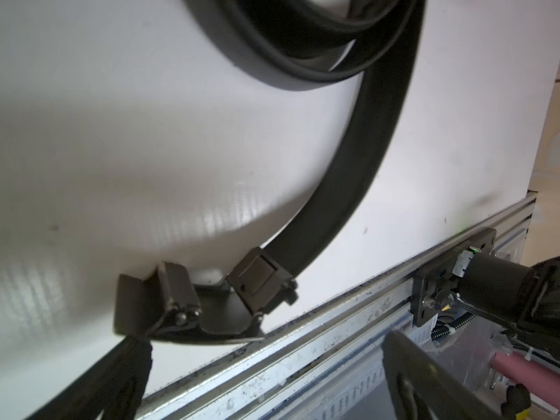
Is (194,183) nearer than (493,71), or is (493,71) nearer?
(194,183)

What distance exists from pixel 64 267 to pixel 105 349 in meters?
0.046

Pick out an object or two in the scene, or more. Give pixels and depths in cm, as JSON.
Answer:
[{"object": "buckle", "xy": [257, 279], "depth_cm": 12.8}]

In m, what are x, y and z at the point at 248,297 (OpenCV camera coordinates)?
(-0.017, 0.044, 0.125)

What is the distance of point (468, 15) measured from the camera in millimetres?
214

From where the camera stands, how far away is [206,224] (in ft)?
0.415

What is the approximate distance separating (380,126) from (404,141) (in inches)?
2.69

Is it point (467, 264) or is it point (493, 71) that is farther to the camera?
point (467, 264)

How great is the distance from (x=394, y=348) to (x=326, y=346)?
0.135 m

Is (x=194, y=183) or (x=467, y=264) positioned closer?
(x=194, y=183)

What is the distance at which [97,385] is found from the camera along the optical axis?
64 millimetres

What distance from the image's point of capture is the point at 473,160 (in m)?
0.287

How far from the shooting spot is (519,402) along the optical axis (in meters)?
0.491

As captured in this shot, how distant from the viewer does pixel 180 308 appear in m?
0.093

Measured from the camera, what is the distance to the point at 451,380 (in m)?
0.070

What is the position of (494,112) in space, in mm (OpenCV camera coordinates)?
(248, -106, 286)

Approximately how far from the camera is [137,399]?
8.3 centimetres

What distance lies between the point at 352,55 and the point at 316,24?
0.038 m
